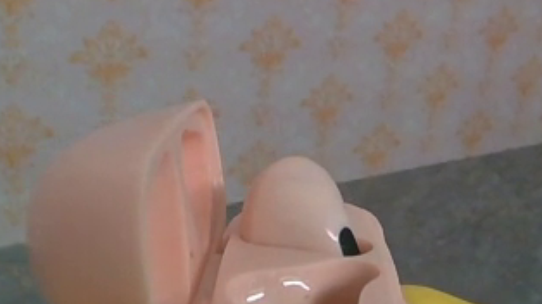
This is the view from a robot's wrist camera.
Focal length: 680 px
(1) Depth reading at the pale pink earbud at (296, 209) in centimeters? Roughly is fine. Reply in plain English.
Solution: 8 centimetres from the camera.
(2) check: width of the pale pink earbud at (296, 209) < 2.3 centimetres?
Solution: yes
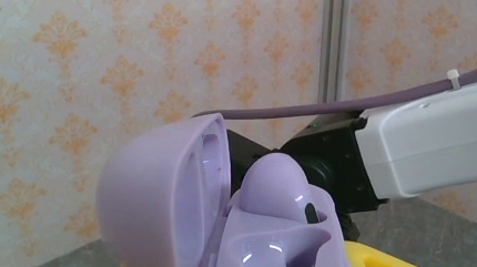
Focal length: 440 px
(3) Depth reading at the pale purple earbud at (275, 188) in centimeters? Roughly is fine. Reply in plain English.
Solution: 8 centimetres from the camera.
